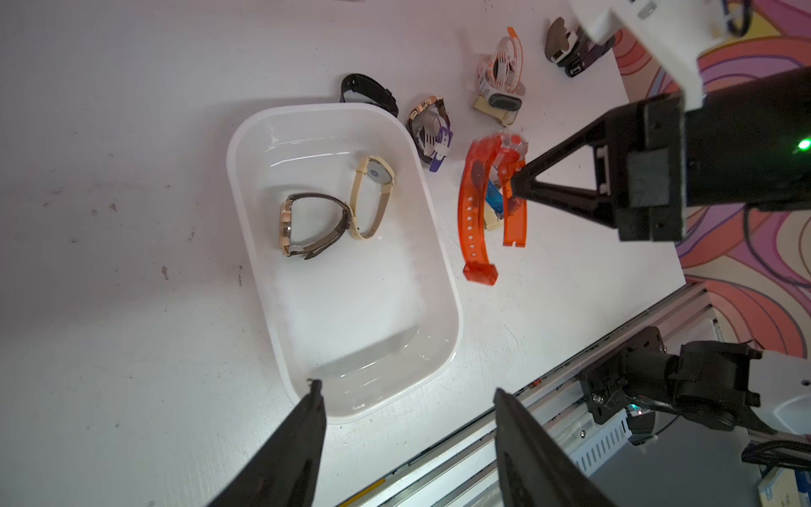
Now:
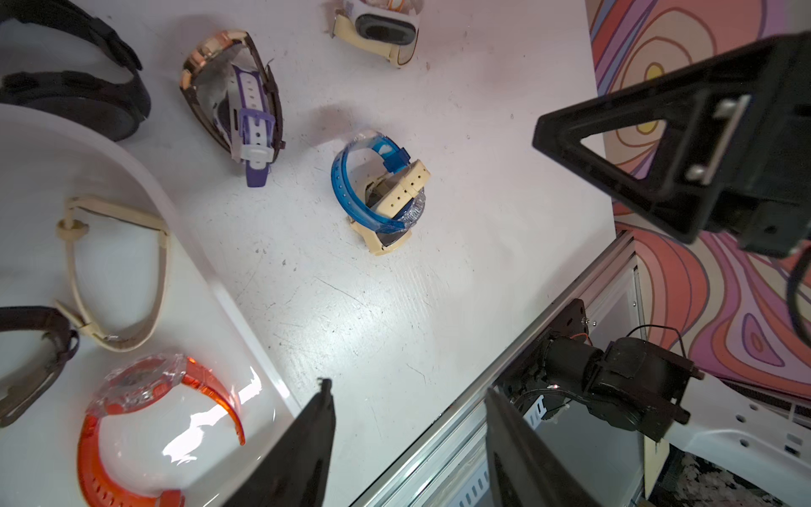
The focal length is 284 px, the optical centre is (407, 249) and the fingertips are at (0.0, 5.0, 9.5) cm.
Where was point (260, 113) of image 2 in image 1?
[447, 130]
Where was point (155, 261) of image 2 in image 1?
[378, 200]
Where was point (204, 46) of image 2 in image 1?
[424, 102]
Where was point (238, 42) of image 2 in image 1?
[439, 101]
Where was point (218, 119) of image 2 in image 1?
[419, 137]
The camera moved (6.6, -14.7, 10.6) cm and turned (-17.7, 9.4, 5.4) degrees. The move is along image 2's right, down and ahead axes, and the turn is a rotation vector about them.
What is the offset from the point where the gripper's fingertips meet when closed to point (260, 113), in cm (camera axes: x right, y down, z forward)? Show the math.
Same point in image 1: (447, 130)
Lens distortion: small
Corrected for the turn = (447, 130) rotated by (17.7, -9.4, -5.4) degrees = (385, 7)
Parallax in x = 385 - 260 = 125 px
Pixels from centre = 385 - 407 = -22 px
Depth = (focal length * move right - pixels from centre * move ahead) / parallax = (284 * 6.6 - (-22) * 10.6) / 125 = (1874.4 - (-233.2)) / 125 = 2107.6 / 125 = 16.9 cm
Right of the camera: about -8.8 cm
Down from the camera: about -7.6 cm
Offset = (right, down, depth) - fingertips = (-8.8, -7.6, 16.9) - (0.0, 5.0, 9.5) = (-8.8, -12.6, 7.4) cm
Between the fingers? no
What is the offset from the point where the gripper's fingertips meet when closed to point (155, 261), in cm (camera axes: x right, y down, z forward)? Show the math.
Same point in image 1: (378, 200)
Lens distortion: small
Corrected for the turn = (378, 200) rotated by (17.7, -9.4, -5.4) degrees = (314, 104)
Parallax in x = 314 - 155 = 159 px
Pixels from centre = 314 - 407 = -93 px
Depth = (focal length * move right - pixels from centre * move ahead) / parallax = (284 * 6.6 - (-93) * 10.6) / 159 = (1874.4 - (-985.8)) / 159 = 2860.2 / 159 = 18.0 cm
Right of the camera = (x - centre x) * depth / focal length = (155 - 407) * 18.0 / 284 = -16.0 cm
Down from the camera = (y - centre y) * depth / focal length = (261 - 249) * 18.0 / 284 = 0.8 cm
Offset = (right, down, depth) - fingertips = (-16.0, 0.8, 18.0) - (0.0, 5.0, 9.5) = (-16.0, -4.2, 8.5) cm
Between the fingers? no
